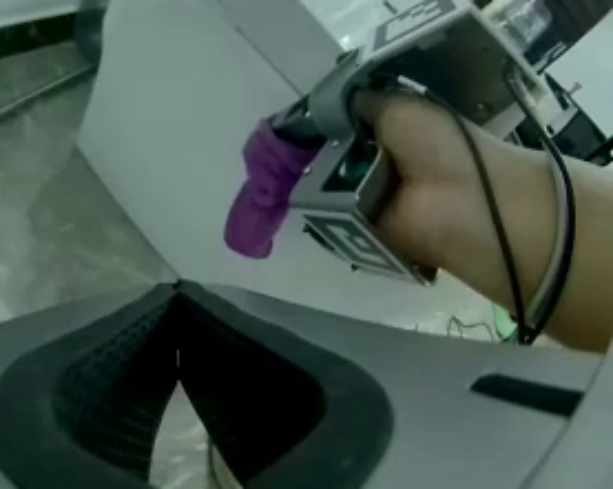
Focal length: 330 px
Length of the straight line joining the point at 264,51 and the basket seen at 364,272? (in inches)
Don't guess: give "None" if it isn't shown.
None

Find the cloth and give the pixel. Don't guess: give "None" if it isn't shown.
264,195

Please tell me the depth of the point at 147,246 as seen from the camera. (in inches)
23.1 inches

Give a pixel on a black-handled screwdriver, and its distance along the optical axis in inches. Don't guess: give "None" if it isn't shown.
None

